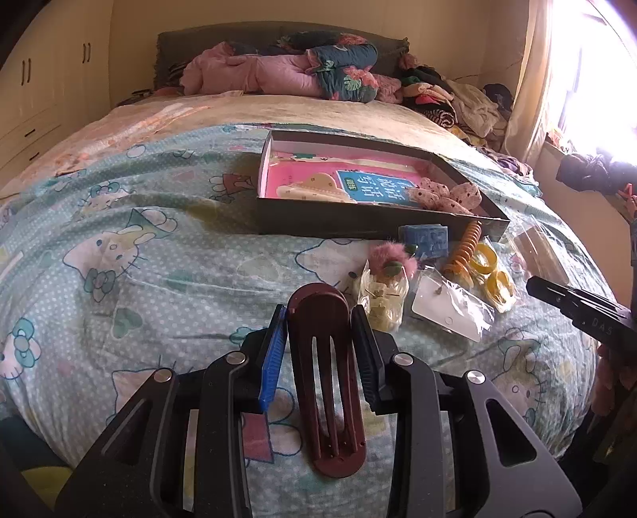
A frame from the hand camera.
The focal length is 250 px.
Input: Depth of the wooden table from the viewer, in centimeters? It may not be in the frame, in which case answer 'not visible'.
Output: not visible
Input: How far is the surface at (518,229) from where the picture was taken, in centimeters?
Output: Roughly 29.6 cm
Input: is there an orange spiral clip here
Return a boolean.
Output: True
Input: Give the pixel coordinates of the blue case. It may not be in the frame, in which case answer 'not visible'.
Output: (424,239)
Input: does the camera sit more than 50 cm from the surface at (453,260)
Return a boolean.
Output: False
Input: Compute the norm of the vector from the open box at (358,223) to the surface at (147,225). Report lengths in centimeters. It may not be in the frame, in which case answer 'not visible'.
Output: Roughly 20.3 cm
